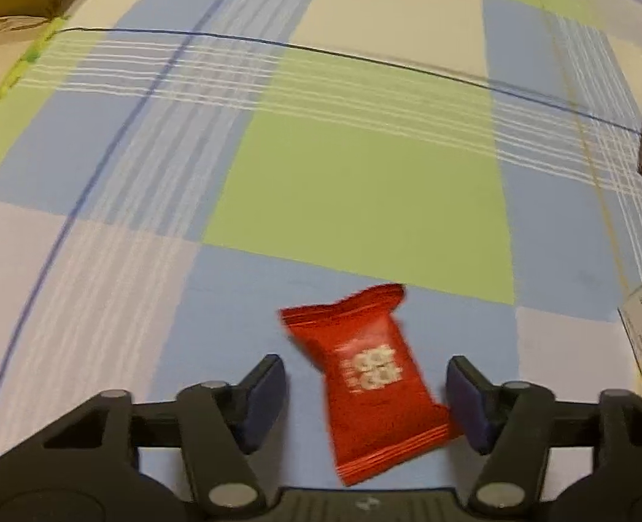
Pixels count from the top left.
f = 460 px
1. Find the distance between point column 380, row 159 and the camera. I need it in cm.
approximately 24.3 cm
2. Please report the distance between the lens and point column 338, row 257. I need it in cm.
approximately 20.8 cm
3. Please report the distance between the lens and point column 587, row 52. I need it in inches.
approximately 13.6 in
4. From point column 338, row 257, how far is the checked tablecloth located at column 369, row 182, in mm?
approximately 50 mm
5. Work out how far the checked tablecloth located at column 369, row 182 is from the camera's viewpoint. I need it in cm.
approximately 23.4 cm
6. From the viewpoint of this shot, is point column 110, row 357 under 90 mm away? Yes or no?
no
